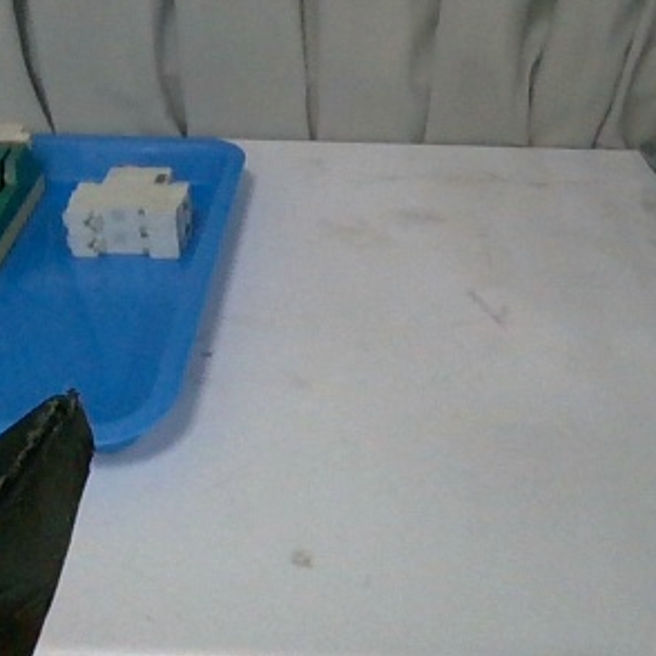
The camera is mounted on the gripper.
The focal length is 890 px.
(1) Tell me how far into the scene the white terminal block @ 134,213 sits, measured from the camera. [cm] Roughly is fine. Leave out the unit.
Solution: 59
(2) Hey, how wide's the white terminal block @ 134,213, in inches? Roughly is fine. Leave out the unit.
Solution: 3
